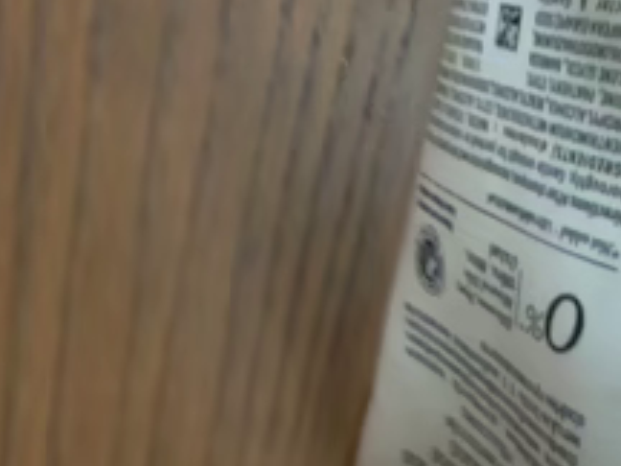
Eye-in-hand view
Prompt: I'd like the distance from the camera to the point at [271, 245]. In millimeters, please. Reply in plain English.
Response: The camera sees the point at [271, 245] at a depth of 153 mm.

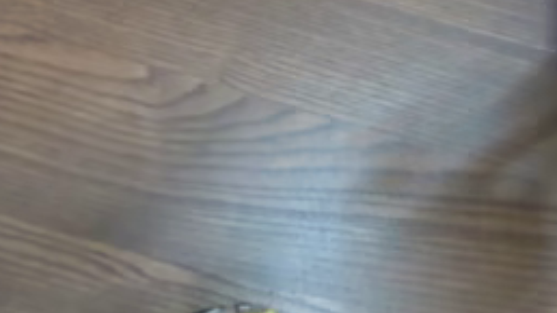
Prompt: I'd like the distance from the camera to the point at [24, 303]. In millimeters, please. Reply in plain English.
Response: The camera sees the point at [24, 303] at a depth of 444 mm.

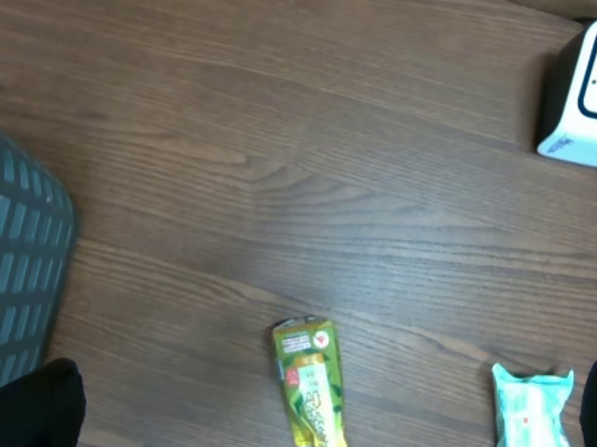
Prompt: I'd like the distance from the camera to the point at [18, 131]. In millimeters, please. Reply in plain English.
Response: The camera sees the point at [18, 131] at a depth of 479 mm.

